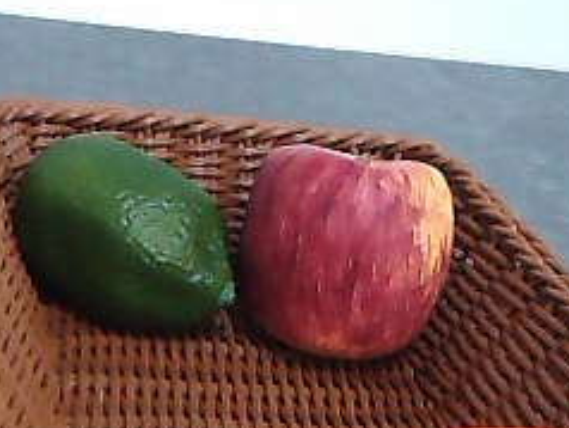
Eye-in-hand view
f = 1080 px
Please work out how wide the green fruit @ x=120, y=235 is. Report lengths in centimeters. 5.6 centimetres
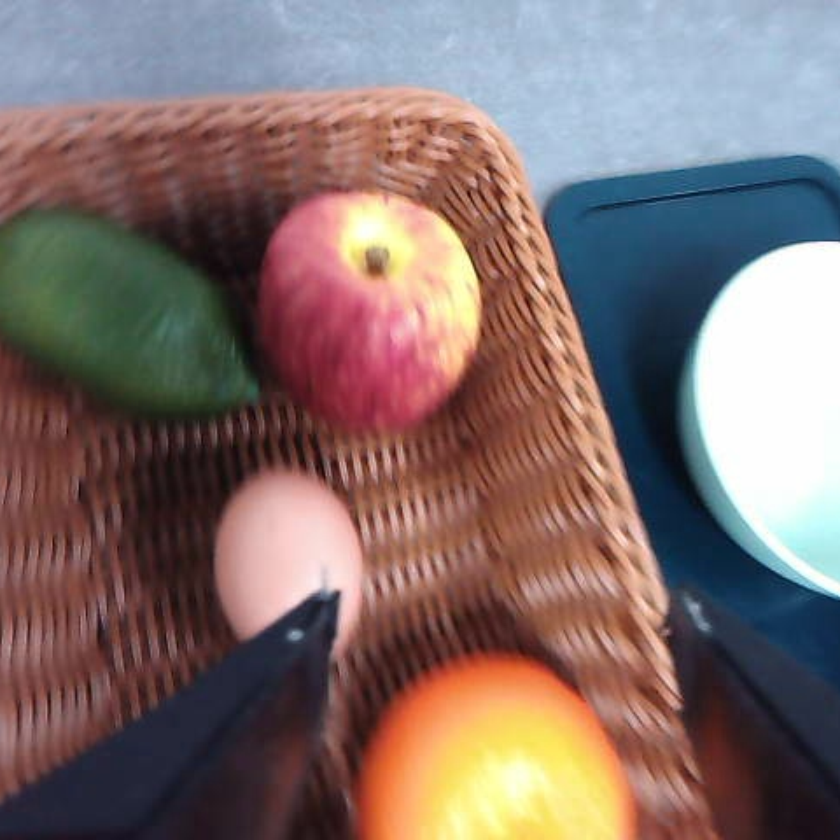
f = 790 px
Please work out how wide the apple @ x=370, y=289 is. Report lengths in centimeters. 6.7 centimetres
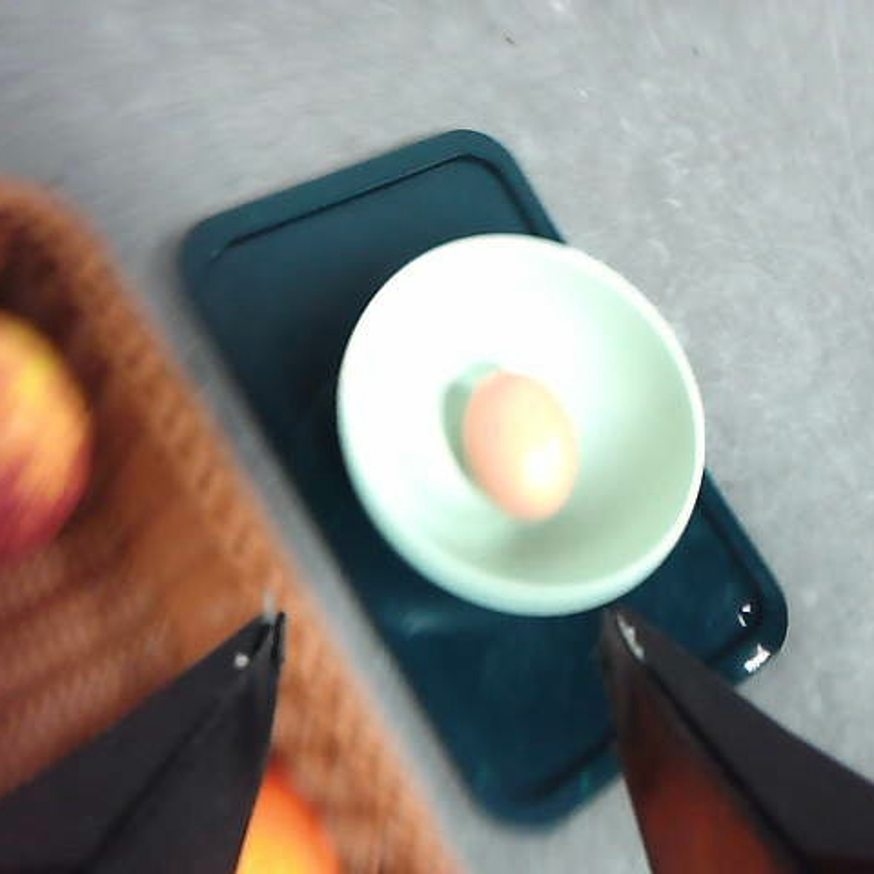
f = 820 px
Please work out how wide the light brown egg @ x=519, y=428 is. Report lengths in centimeters. 4.8 centimetres
